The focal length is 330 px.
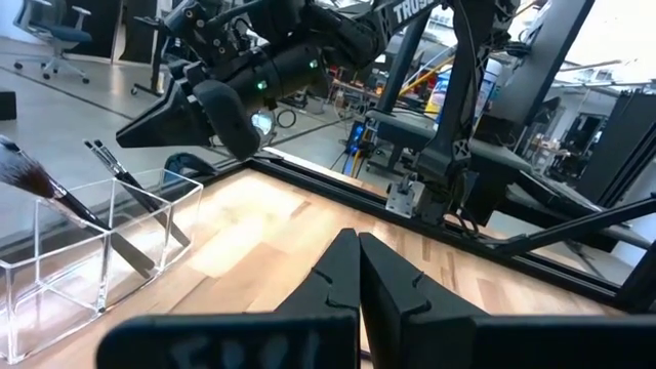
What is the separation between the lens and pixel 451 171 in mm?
564

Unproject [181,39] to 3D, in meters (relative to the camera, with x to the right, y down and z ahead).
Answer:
(-0.122, -0.121, 0.269)

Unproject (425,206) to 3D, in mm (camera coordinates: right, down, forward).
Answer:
(175, 35, 613)

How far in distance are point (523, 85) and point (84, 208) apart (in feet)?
3.162

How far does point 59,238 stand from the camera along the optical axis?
0.310 meters

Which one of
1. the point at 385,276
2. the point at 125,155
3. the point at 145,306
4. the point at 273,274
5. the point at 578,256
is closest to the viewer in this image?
the point at 385,276

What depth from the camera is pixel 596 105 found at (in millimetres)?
3827

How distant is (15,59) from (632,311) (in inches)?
193.88

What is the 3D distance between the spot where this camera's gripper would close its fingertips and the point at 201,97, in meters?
0.190

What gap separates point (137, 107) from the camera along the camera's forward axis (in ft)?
11.217

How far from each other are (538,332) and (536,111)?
0.900 m

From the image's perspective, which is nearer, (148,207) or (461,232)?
(148,207)

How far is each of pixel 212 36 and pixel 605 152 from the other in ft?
13.582

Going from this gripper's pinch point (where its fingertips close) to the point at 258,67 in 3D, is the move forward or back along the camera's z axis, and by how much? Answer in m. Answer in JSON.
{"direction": "forward", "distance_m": 0.202}

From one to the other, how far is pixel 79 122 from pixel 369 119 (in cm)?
275.1

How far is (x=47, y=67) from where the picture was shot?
132.57 inches

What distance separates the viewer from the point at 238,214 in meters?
0.474

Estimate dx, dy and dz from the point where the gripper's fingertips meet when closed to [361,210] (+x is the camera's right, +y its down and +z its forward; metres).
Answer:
(0.046, 0.024, 0.509)

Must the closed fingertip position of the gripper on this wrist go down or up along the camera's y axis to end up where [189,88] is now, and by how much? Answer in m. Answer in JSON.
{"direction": "up", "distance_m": 0.105}

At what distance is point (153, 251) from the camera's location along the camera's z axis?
0.338 m

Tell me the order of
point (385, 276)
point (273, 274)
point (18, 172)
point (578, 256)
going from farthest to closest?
point (578, 256) → point (273, 274) → point (18, 172) → point (385, 276)

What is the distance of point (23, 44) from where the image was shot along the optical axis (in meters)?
3.648

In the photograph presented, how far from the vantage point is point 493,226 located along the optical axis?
865mm

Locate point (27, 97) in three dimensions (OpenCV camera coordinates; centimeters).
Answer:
(-256.6, -75.8, 277.4)

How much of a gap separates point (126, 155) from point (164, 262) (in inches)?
97.93

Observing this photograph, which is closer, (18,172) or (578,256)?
(18,172)

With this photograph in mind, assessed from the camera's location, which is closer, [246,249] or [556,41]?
[246,249]
